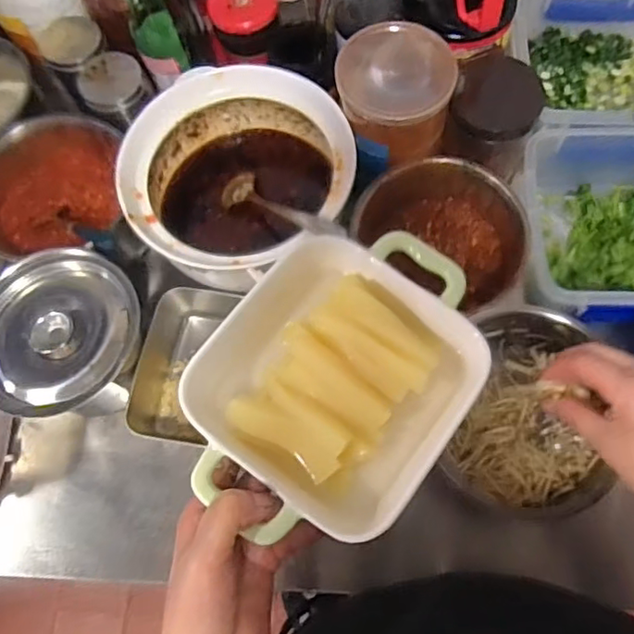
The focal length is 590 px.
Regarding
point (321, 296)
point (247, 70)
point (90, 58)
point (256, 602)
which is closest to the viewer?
point (256, 602)

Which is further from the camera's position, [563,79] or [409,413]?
[563,79]

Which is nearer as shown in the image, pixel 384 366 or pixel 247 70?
pixel 384 366

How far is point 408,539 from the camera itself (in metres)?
0.609

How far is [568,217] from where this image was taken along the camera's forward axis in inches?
22.80

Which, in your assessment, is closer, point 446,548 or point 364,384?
point 364,384

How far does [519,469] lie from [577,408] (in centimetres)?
11.6

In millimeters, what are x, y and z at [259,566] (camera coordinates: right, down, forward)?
(-32, 149, 363)

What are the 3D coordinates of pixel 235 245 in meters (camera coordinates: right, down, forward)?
(-0.075, -0.068, 0.562)

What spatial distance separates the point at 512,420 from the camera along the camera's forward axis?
47.6 centimetres

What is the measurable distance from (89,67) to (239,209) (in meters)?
0.185

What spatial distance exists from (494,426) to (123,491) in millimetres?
329

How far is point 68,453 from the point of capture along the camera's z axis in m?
0.590

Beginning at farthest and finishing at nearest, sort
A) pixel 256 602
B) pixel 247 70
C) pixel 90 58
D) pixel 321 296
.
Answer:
pixel 90 58 > pixel 247 70 > pixel 321 296 > pixel 256 602

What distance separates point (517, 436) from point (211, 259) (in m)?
0.288

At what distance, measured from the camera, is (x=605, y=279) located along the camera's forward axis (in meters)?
0.541

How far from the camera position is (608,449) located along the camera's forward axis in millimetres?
343

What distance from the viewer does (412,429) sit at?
36.7cm

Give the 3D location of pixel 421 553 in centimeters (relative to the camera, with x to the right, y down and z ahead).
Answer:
(11.0, 24.3, 60.7)

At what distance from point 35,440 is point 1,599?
2.764 feet

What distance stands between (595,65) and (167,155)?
1.525 ft

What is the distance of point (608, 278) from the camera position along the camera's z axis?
1.772 ft

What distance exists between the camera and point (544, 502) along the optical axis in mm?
453
